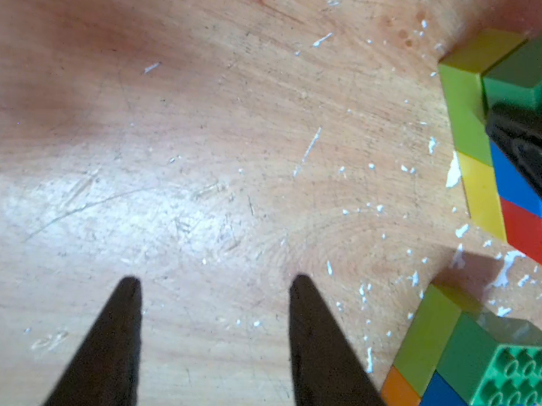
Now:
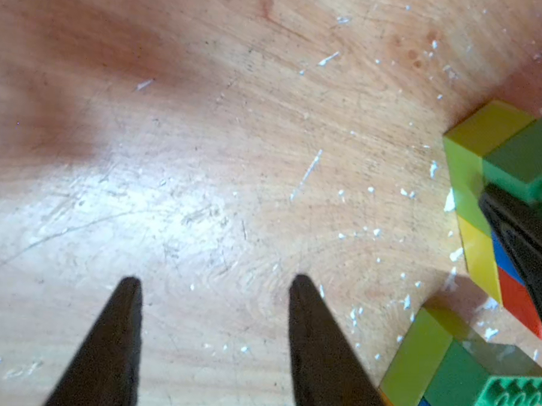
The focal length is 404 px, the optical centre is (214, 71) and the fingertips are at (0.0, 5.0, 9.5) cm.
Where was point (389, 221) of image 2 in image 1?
[392, 197]
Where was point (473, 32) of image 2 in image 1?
[461, 11]
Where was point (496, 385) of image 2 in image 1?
[506, 353]
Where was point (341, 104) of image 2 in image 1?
[337, 83]
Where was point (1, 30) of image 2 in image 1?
[21, 20]
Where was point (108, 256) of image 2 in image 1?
[124, 231]
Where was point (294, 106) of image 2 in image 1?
[291, 85]
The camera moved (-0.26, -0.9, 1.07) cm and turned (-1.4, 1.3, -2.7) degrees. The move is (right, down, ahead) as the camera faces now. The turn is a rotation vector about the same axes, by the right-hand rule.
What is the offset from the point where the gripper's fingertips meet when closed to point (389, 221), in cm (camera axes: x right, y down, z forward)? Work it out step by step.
Match in image 1: (392, 197)
Lens distortion: small
Corrected for the turn = (392, 197) rotated by (1.4, -1.3, 2.7) degrees = (374, 193)
Disparity in y = 193 - 221 = -28 px
Pixels from centre = 193 - 71 = 122 px
Depth = (focal length * move down - pixels from centre * move ahead) / disparity = (404 * (-0.9) - 122 * 1.07) / (-28) = (-363.6 - 130.54) / (-28) = -494.14 / (-28) = 17.6 cm
Right of the camera ≈ 7.7 cm
Down from the camera ≈ 6.2 cm
Offset = (right, down, depth) - fingertips = (7.7, 6.2, 17.6) - (0.0, 5.0, 9.5) = (7.7, 1.2, 8.1) cm
Between the fingers? no
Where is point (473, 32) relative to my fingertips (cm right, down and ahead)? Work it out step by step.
Match in image 1: (461, 11)
Lens distortion: small
Corrected for the turn = (461, 11) rotated by (1.4, -1.3, 2.7) degrees = (452, 13)
Disparity in x = 452 - 473 = -21 px
Pixels from centre = 452 - 214 = 238 px
Depth = (focal length * move right - pixels from centre * move ahead) / disparity = (404 * (-0.26) - 238 * 1.07) / (-21) = (-105.04 - 254.66) / (-21) = -359.7 / (-21) = 17.1 cm
Right of the camera ≈ 11.0 cm
Down from the camera ≈ -1.5 cm
Offset = (right, down, depth) - fingertips = (11.0, -1.5, 17.1) - (0.0, 5.0, 9.5) = (11.0, -6.5, 7.6) cm
Between the fingers? no
